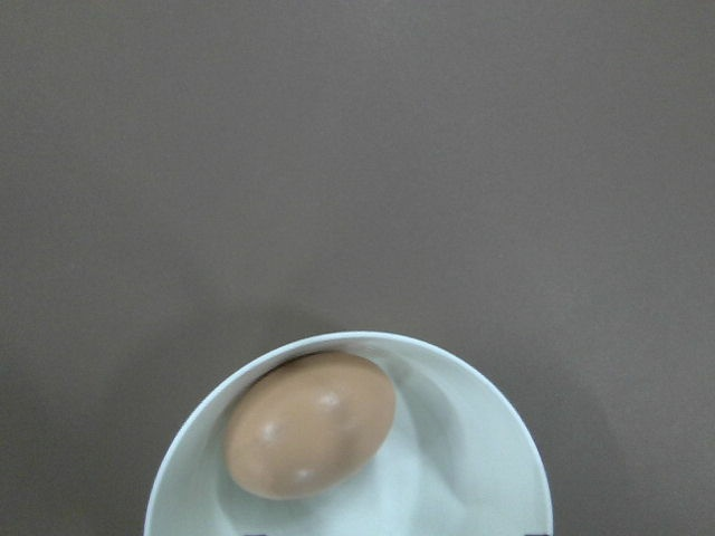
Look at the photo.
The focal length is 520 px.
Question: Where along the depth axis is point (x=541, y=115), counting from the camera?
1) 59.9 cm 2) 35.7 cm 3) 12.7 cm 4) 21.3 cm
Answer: 4

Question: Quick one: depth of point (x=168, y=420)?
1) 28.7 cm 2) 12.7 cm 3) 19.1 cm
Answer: 3

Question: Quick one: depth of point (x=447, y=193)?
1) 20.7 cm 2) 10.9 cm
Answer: 1

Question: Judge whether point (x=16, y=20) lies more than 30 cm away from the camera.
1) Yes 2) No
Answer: 2

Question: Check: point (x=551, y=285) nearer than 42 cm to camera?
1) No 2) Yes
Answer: 2

